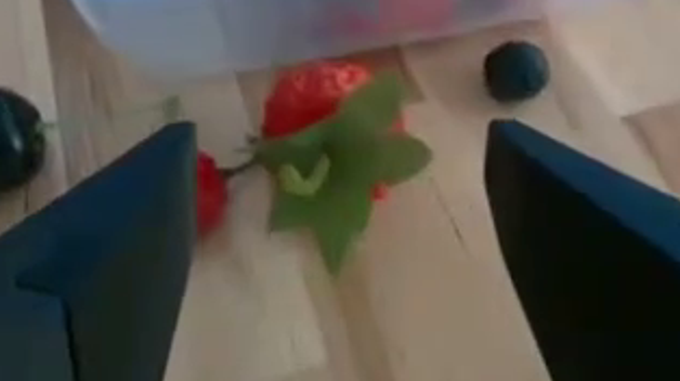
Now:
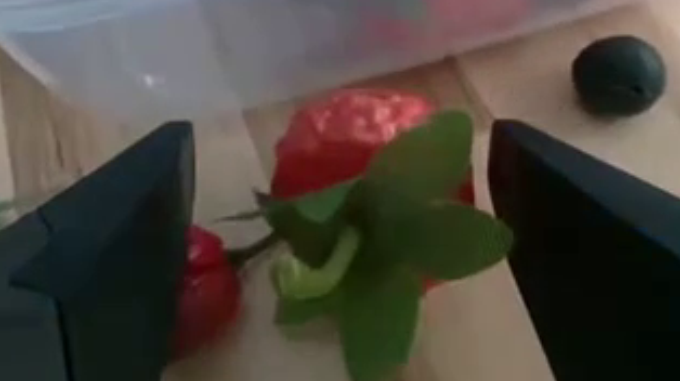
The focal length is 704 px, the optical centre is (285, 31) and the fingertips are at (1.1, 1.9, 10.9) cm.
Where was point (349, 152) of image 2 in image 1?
[321, 104]
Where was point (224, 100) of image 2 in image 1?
[226, 62]
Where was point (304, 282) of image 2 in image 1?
[301, 185]
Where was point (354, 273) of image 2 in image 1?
[327, 183]
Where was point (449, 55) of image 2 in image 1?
[395, 44]
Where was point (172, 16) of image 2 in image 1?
out of view
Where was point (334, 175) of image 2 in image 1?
[309, 120]
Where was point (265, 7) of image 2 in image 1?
out of view
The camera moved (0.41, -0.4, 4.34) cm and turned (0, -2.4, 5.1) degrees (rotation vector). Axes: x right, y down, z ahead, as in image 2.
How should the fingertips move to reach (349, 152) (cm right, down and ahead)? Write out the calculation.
Match in image 1: (321, 104)
Lens distortion: small
Without the rotation = (321, 104) rotated by (0, 2.4, -5.1) degrees = (357, 99)
Parallax in y = 99 − 152 = -53 px
Pixels from centre = 99 − 31 = 68 px
Depth = (focal length × move down − pixels from centre × move ahead) ÷ parallax = (704 × (-0.4) − 68 × 4.34) ÷ (-53) = (-281.6 − 295.12) ÷ (-53) = -576.72 ÷ (-53) = 10.9 cm
Right of the camera = (x − centre x) × depth ÷ focal length = (349 − 285) × 10.9 ÷ 704 = 1.0 cm
Down from the camera = (y − centre y) × depth ÷ focal length = (152 − 31) × 10.9 ÷ 704 = 1.9 cm
Offset = (right, down, depth) − fingertips = (1.0, 1.9, 10.9) − (1.1, 1.9, 10.9) = (-0.1, 0.0, 0.0) cm
Would closing now pinch that exact spot? yes
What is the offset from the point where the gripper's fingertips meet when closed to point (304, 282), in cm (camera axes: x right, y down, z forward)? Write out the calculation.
Match in image 1: (301, 185)
Lens distortion: small
Without the rotation = (301, 185) rotated by (0, 2.4, -5.1) degrees = (344, 182)
Parallax in y = 182 − 282 = -100 px
Pixels from centre = 182 − 31 = 151 px
Depth = (focal length × move down − pixels from centre × move ahead) ÷ parallax = (704 × (-0.4) − 151 × 4.34) ÷ (-100) = (-281.6 − 655.34) ÷ (-100) = -936.94 ÷ (-100) = 9.4 cm
Right of the camera = (x − centre x) × depth ÷ focal length = (304 − 285) × 9.4 ÷ 704 = 0.3 cm
Down from the camera = (y − centre y) × depth ÷ focal length = (282 − 31) × 9.4 ÷ 704 = 3.4 cm
Offset = (right, down, depth) − fingertips = (0.3, 3.4, 9.4) − (1.1, 1.9, 10.9) = (-0.8, 1.5, -1.5) cm
Would closing now pinch that exact spot? yes
